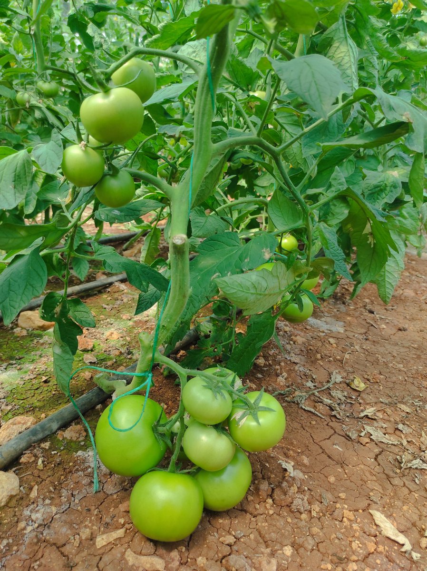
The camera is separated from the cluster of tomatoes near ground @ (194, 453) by 44.7 cm.
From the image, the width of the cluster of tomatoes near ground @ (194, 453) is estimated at 15.1 cm.
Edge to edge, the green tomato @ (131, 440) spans 7.4 cm.
